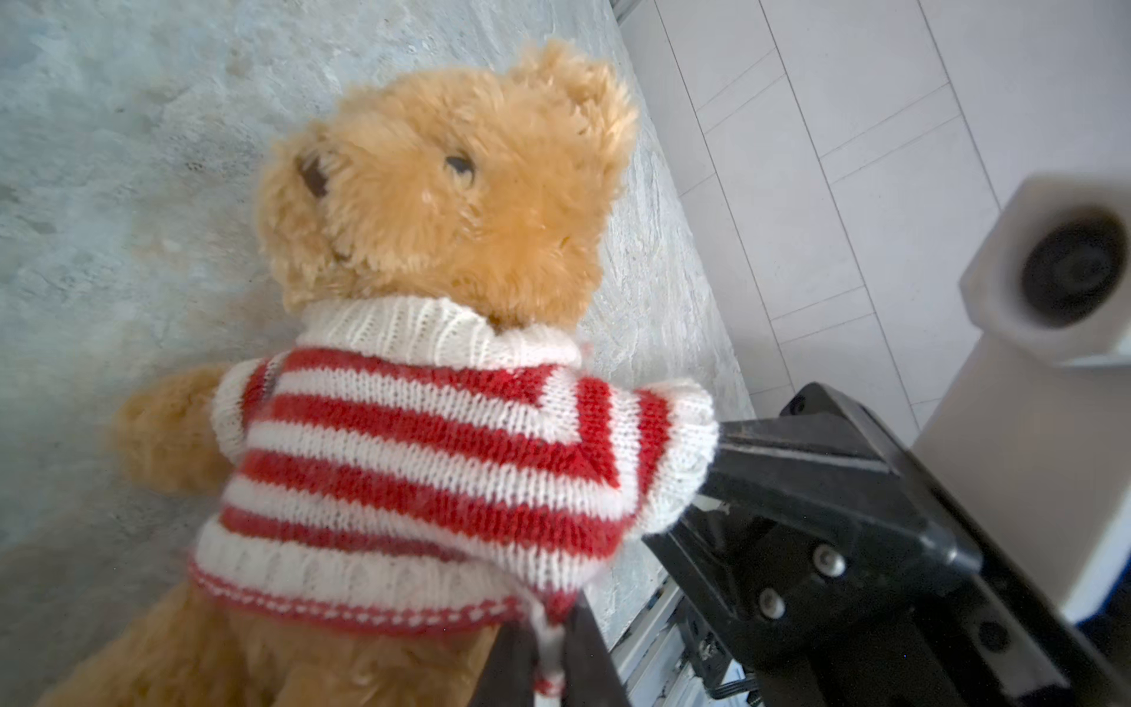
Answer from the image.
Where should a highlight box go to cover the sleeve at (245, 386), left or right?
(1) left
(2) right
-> (1) left
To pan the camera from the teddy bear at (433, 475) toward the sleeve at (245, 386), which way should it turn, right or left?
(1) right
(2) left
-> (2) left
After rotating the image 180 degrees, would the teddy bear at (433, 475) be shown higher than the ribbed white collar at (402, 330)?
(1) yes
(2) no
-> (1) yes
